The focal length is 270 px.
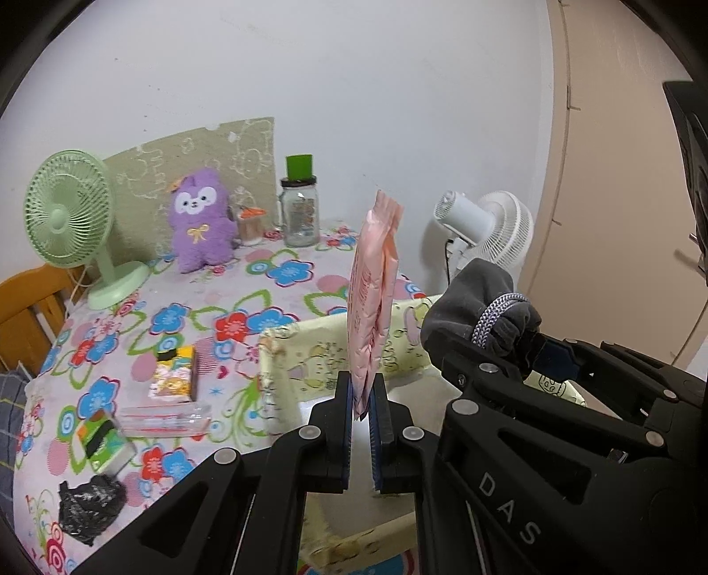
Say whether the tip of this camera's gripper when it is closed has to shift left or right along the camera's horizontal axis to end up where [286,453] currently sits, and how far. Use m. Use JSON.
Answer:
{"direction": "left", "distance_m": 0.020}

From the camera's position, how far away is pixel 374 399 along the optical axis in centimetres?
9.6

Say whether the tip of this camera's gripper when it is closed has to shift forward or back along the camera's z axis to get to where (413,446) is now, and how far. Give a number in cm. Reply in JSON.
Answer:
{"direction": "back", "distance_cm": 6.2}

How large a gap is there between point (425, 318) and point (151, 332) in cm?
38.8

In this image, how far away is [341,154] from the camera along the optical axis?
58.9 centimetres

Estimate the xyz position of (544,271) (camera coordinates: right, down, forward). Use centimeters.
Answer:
(81.4, -16.4, 97.1)

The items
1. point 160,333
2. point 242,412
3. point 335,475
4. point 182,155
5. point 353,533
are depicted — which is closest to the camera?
point 335,475

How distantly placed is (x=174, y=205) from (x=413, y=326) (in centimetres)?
51.8

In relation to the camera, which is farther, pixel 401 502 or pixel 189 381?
pixel 189 381

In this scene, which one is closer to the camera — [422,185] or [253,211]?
[253,211]

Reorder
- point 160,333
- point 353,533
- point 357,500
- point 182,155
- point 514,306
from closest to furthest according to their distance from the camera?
1. point 514,306
2. point 353,533
3. point 357,500
4. point 160,333
5. point 182,155

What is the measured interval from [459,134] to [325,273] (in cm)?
62.7

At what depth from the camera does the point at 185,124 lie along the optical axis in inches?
15.71

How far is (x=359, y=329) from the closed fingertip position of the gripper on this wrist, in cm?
4.7

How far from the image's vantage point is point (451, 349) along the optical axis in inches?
4.39

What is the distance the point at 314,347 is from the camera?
20.3 cm

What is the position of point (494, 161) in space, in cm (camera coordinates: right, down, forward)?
(48.0, -51.2, 75.6)

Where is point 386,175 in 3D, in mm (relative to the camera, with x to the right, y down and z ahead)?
(78, -358, 665)

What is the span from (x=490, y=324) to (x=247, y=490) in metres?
0.107

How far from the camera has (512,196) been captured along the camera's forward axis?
60.9 centimetres

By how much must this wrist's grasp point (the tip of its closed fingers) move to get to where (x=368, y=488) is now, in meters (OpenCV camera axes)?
(0.009, 0.103, 0.046)

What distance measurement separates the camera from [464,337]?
0.115m

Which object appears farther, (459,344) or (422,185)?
(422,185)

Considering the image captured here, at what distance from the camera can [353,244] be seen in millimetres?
551

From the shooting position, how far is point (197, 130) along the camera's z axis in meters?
0.419

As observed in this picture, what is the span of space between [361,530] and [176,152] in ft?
2.294

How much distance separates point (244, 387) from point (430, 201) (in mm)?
735
